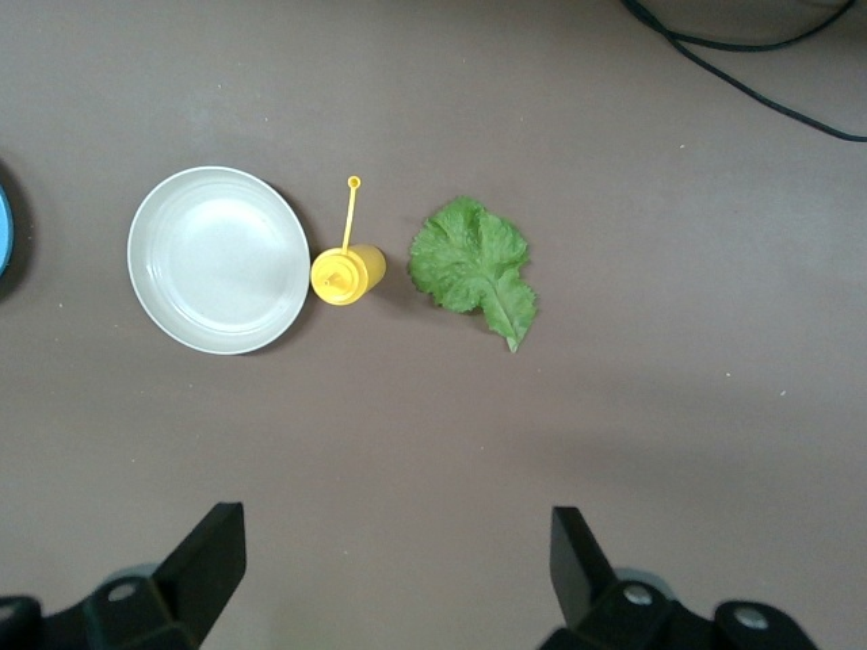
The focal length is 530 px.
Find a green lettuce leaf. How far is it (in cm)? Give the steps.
Location: (468, 253)
Edge pixels: (421, 229), (534, 301)
Size in the image = sqrt((534 - 421)^2 + (301 - 229)^2) = 134 px
Physical size: about 14.3 cm
Distance from the camera = focal length * physical size / size in the image = 530 * 14.3 / 134 = 56.6 cm
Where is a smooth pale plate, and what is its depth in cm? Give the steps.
Location: (218, 253)
Edge pixels: (151, 192), (287, 328)
Size in the image = sqrt((287 - 151)^2 + (328 - 192)^2) = 192 px
Physical size: about 19.9 cm
Distance from the camera = focal length * physical size / size in the image = 530 * 19.9 / 192 = 54.9 cm
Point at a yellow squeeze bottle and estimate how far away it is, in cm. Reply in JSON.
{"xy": [344, 271], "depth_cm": 42.1}
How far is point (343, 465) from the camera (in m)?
0.612
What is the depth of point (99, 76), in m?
0.549
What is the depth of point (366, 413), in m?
0.600
